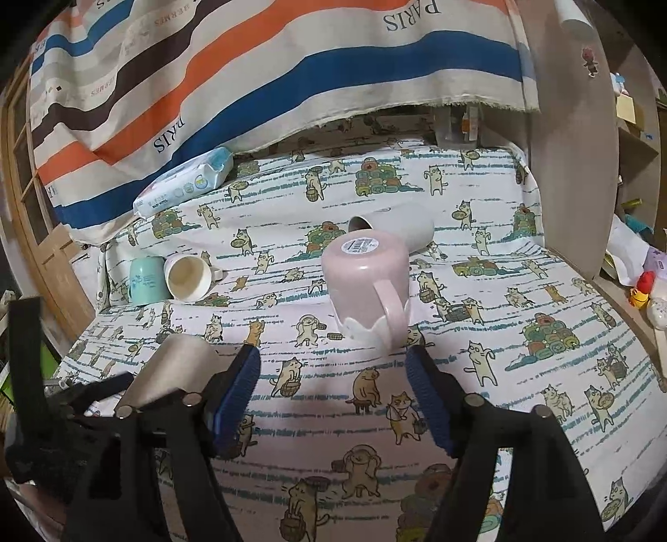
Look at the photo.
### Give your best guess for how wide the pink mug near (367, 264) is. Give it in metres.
The pink mug near (367, 264) measures 0.073 metres across.

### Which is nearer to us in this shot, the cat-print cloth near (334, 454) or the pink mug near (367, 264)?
Between the cat-print cloth near (334, 454) and the pink mug near (367, 264), the lens is nearest to the cat-print cloth.

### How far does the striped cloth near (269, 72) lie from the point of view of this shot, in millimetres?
The camera is separated from the striped cloth near (269, 72) by 297 millimetres.

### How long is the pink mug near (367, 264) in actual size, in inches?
The longest measurement of the pink mug near (367, 264) is around 4.3 inches.

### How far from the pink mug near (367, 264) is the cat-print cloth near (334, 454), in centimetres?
The estimated distance from the pink mug near (367, 264) to the cat-print cloth near (334, 454) is 15.3 centimetres.

